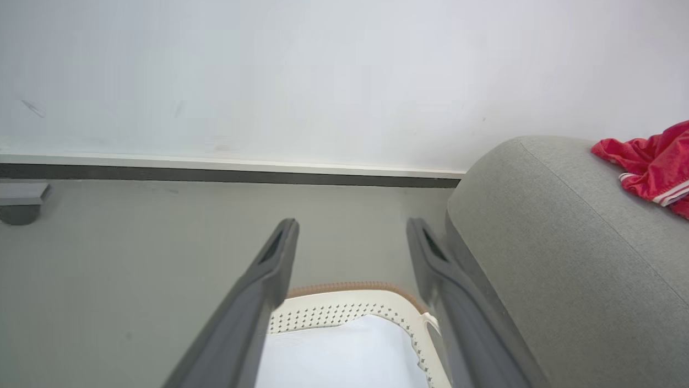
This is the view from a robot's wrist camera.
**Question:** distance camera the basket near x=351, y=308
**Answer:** 44.0 cm

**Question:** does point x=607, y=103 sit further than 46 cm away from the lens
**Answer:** Yes

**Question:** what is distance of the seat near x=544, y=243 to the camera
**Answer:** 42.6 cm

